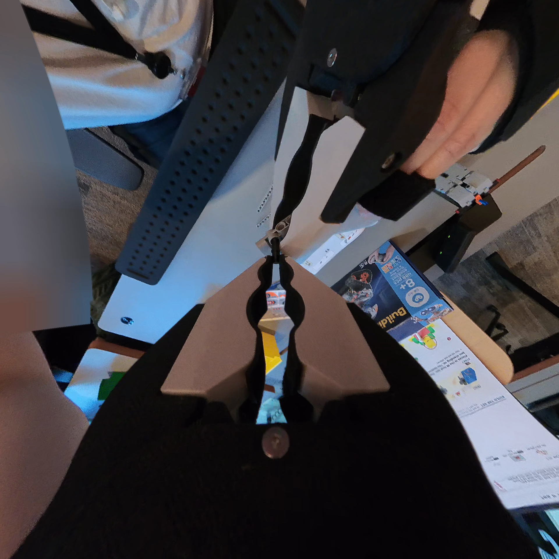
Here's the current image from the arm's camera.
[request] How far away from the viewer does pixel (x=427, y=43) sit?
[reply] The z-distance from the camera to pixel (x=427, y=43) is 6.4 cm.
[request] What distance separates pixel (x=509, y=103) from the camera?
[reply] Pixel (x=509, y=103) appears at a camera distance of 8.9 cm.
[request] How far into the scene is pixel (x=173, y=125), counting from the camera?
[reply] The camera sees pixel (x=173, y=125) at a depth of 49.5 cm.
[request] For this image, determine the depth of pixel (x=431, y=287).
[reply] The camera is separated from pixel (x=431, y=287) by 46.7 cm.
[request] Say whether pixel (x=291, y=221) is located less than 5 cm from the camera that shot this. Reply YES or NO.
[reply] NO
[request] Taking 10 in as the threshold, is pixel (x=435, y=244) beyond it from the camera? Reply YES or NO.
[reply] YES
